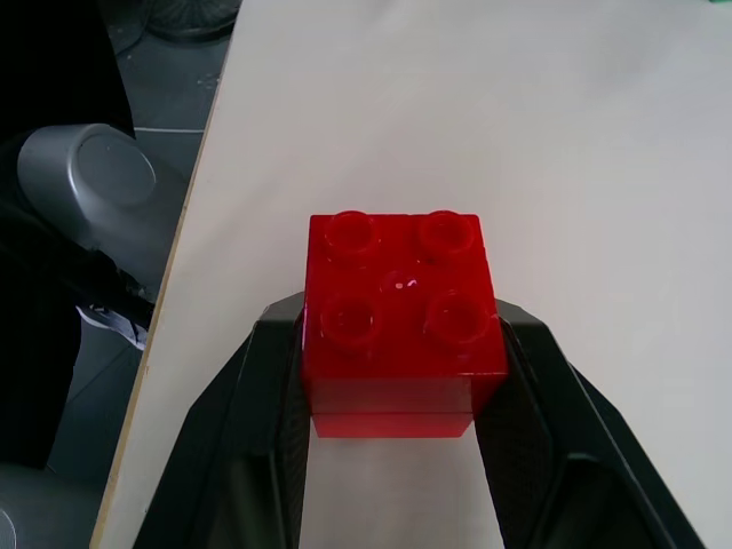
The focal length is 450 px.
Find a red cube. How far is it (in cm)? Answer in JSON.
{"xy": [405, 355], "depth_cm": 7.0}
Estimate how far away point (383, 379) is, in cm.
6.9
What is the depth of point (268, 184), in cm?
15.8
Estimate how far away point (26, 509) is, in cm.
22.6
